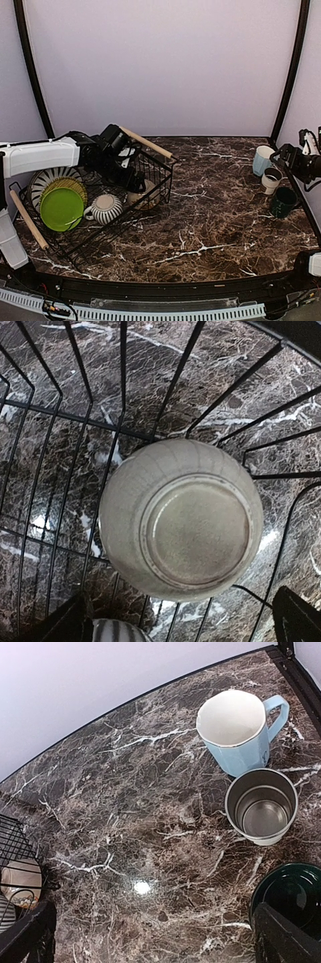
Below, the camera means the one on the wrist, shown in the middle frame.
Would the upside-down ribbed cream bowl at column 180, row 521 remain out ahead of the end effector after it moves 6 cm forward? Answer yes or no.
No.

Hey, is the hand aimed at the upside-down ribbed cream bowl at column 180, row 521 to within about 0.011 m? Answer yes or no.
No.

